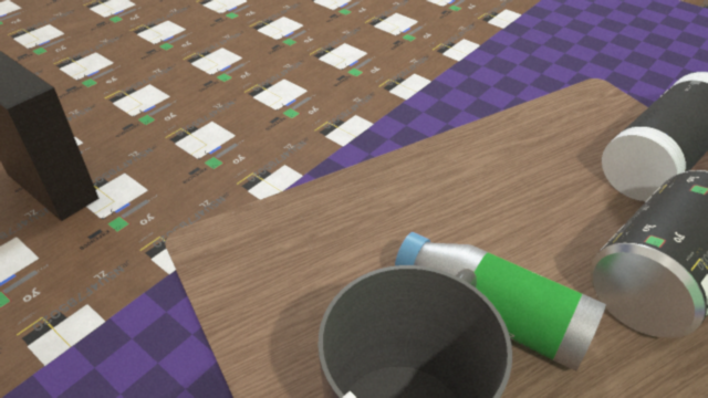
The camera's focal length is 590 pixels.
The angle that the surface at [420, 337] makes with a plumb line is 4°.
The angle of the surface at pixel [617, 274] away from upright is 0°.
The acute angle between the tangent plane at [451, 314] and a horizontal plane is 88°.
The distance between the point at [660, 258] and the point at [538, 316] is 83 millimetres.
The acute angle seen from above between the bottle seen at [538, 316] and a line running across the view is 32°.
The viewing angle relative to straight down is 46°.
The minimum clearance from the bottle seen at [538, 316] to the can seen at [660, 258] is 19 millimetres.
